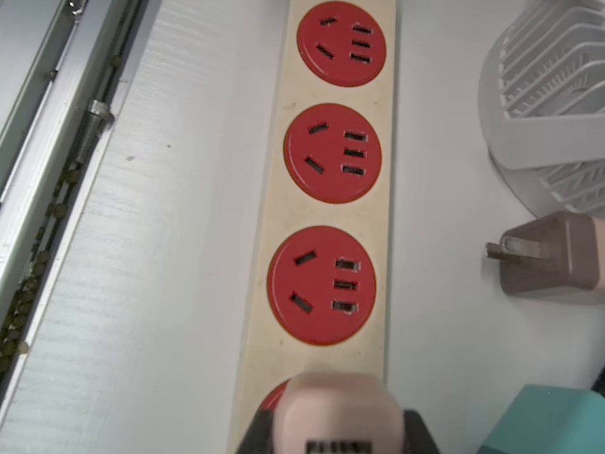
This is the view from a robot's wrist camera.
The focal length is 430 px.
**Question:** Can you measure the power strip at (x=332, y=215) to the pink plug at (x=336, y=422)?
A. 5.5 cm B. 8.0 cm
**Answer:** B.

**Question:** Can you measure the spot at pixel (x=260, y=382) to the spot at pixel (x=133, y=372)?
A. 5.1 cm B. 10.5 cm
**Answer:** A.

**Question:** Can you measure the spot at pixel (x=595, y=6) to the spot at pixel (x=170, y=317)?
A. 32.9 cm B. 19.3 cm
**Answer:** B.

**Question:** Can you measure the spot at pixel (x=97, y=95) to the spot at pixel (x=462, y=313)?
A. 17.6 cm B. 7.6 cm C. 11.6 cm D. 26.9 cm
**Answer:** A.

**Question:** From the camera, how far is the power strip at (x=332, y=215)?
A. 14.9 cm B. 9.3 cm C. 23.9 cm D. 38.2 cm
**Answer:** A.

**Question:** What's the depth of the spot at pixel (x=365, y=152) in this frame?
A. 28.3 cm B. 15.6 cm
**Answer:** B.

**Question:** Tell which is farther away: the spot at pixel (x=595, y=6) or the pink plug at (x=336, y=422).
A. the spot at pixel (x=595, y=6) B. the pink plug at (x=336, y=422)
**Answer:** A.

